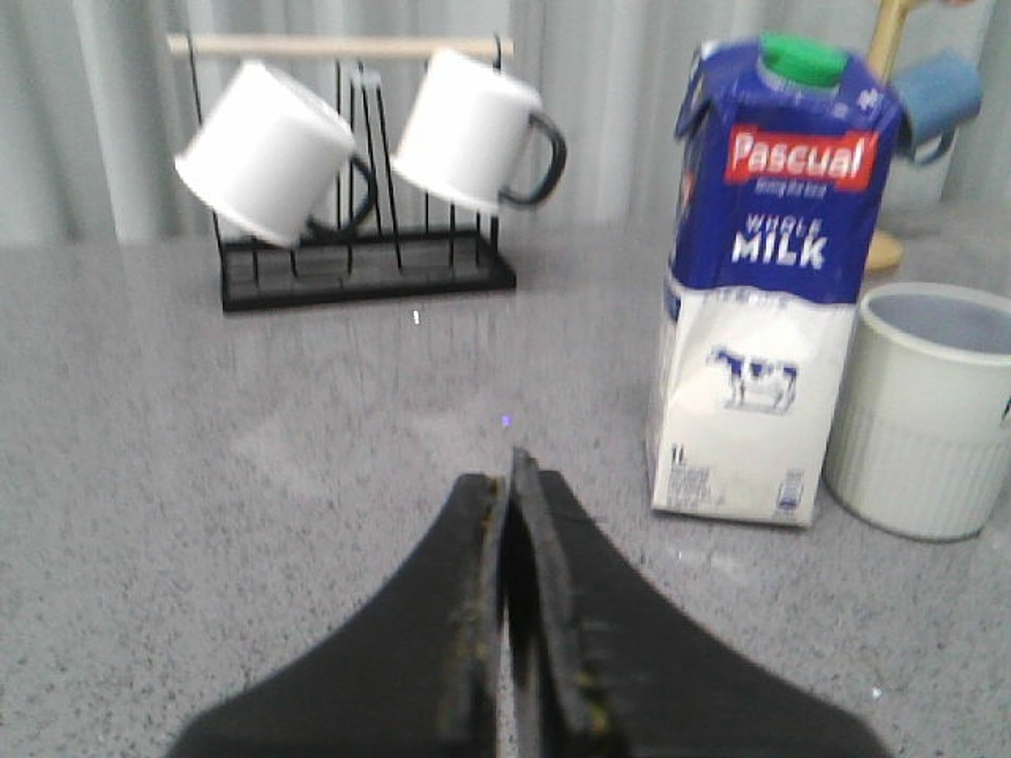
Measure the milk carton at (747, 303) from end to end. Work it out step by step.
Actual span ≈ 20.9 cm
Edges: (701, 513), (806, 41)
Apparent span = √((806 - 701)² + (513 - 41)²) = 484 px
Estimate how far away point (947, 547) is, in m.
0.360
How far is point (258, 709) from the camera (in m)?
0.058
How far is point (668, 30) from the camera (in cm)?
75.9
